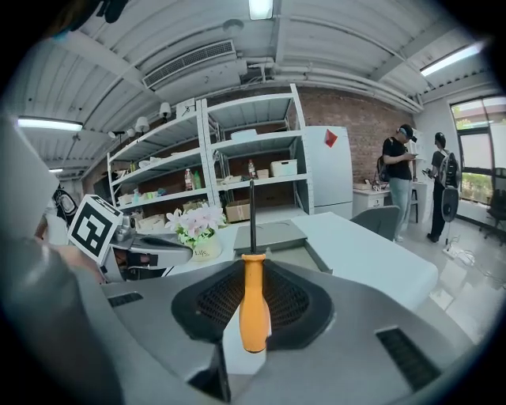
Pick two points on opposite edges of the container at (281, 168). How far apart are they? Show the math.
Physical size ≈ 25.3 cm
Opposite edges: (270, 169), (296, 167)
Size in pixels = √((296 - 270)² + (169 - 167)²) = 26 px
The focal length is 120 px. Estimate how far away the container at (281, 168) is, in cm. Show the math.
Depth = focal length · physical size / size in pixels = 120 · 25.3 / 26 = 116.8 cm
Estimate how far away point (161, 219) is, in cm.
147.7
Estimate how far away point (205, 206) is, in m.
0.399
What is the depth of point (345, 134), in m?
1.005
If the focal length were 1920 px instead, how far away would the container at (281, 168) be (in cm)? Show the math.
Depth = focal length · physical size / size in pixels = 1920 · 25.3 / 26 = 1868.3 cm
